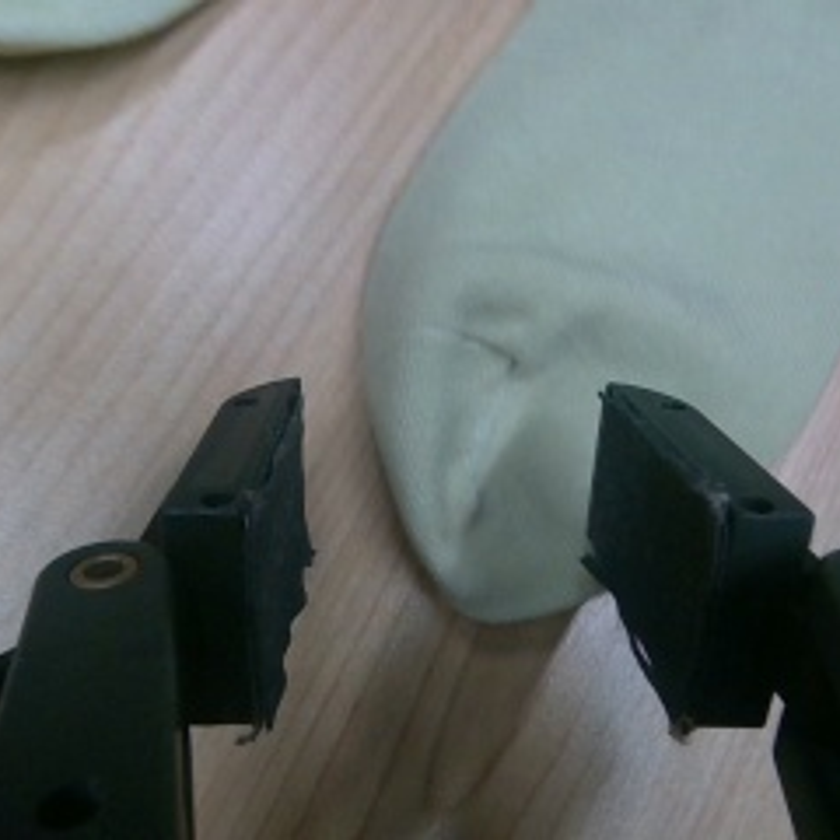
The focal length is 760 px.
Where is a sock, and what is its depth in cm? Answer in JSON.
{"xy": [642, 222], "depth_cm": 12.7}
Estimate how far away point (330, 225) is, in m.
0.125
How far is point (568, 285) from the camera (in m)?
0.118
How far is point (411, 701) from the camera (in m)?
0.104
